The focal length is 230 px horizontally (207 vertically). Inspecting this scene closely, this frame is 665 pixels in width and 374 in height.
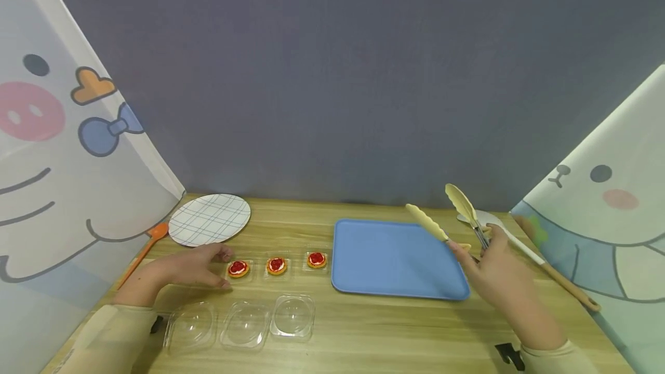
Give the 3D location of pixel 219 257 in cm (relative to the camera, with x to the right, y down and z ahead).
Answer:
(-25.5, 17.4, 52.1)

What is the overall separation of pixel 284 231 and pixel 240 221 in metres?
0.123

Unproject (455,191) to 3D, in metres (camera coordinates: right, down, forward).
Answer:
(0.245, 0.011, 0.474)

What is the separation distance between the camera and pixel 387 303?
0.478 meters

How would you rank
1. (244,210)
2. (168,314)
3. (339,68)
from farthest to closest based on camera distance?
(339,68), (244,210), (168,314)

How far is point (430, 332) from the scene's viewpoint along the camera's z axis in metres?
0.443

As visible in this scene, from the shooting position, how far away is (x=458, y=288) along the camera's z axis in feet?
1.688

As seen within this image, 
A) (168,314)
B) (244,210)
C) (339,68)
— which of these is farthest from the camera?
(339,68)

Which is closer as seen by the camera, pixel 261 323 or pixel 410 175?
pixel 261 323

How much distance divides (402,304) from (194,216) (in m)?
0.566

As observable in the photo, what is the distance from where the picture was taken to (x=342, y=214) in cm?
69.0

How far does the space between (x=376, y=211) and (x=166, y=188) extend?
1.912 feet

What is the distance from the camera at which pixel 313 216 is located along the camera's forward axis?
0.673 meters

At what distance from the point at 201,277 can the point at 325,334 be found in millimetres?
255

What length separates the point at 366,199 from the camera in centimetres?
76.2

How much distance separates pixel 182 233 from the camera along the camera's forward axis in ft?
1.914

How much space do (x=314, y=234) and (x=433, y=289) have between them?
307 millimetres

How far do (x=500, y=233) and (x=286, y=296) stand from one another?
1.360 ft

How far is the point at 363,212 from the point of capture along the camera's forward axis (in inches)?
27.66

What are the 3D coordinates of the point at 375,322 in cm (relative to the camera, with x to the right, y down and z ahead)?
(7.9, 28.9, 45.2)

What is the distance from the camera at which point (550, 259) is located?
60.8 centimetres
